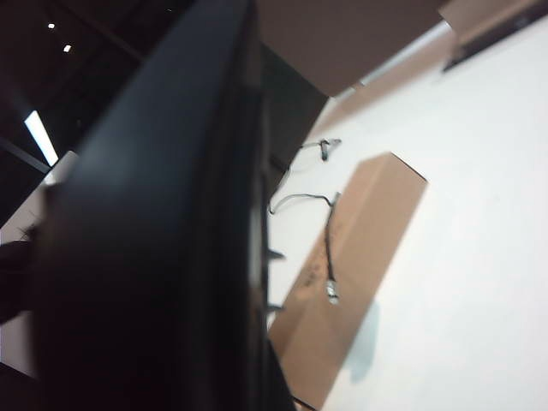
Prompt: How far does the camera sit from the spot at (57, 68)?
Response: 320 centimeters

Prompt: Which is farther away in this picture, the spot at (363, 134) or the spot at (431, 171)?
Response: the spot at (363, 134)

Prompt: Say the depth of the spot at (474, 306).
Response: 32 centimeters

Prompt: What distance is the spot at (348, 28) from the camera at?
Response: 81 centimeters

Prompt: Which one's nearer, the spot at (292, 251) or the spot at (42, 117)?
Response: the spot at (292, 251)

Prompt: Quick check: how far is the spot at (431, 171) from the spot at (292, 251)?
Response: 31 centimeters

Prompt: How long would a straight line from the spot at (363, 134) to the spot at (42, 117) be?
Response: 324 centimeters

